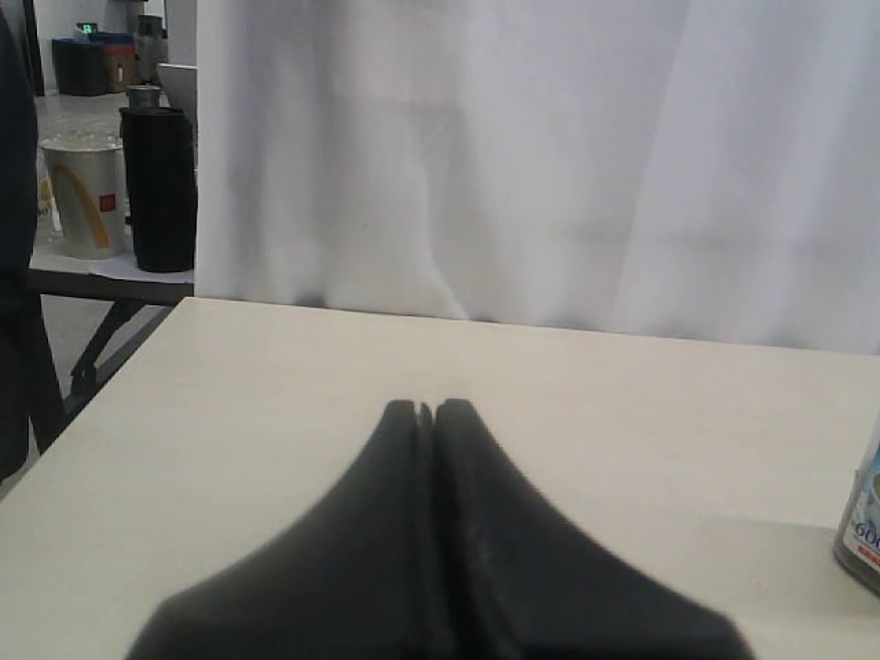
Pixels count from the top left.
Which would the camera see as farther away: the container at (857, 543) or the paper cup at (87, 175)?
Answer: The paper cup
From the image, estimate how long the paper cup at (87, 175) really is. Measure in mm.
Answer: Approx. 142mm
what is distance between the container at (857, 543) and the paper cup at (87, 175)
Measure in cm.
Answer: Approx. 79.2cm
